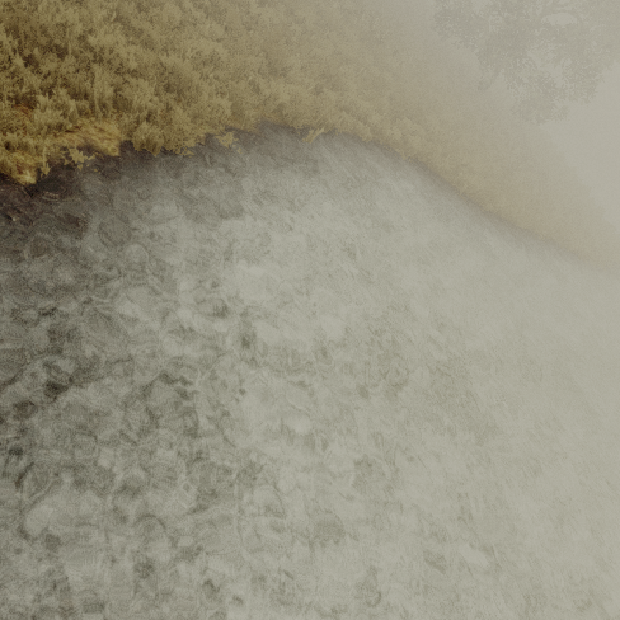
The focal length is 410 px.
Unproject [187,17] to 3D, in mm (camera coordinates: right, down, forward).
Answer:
(-2559, -6061, 8960)

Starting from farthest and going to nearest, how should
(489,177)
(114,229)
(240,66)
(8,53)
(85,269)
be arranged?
1. (489,177)
2. (240,66)
3. (8,53)
4. (114,229)
5. (85,269)

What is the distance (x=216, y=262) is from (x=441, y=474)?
15.6ft

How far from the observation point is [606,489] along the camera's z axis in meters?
8.78

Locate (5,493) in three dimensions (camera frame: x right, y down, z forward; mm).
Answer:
(-2475, 1498, 3184)

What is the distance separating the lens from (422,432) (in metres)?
6.51

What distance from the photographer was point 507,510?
6.56m

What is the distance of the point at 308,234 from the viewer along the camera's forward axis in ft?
25.8

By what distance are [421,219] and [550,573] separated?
845cm

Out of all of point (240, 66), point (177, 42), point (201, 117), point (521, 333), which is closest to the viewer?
point (201, 117)

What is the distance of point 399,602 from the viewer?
179 inches

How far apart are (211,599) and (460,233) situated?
37.7 feet

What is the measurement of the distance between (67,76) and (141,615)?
665 cm

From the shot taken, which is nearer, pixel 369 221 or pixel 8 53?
pixel 8 53

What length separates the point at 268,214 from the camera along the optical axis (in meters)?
7.47

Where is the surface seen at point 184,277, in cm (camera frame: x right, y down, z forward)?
(-169, -42, 554)

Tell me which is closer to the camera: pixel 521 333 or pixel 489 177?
pixel 521 333

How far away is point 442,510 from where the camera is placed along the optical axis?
5.77 metres

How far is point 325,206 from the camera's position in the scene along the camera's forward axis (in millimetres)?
8815

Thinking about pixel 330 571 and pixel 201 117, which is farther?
pixel 201 117

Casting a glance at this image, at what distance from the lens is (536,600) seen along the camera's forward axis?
5760 millimetres

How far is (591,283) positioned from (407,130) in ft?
37.1

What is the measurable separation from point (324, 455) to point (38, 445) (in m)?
3.17
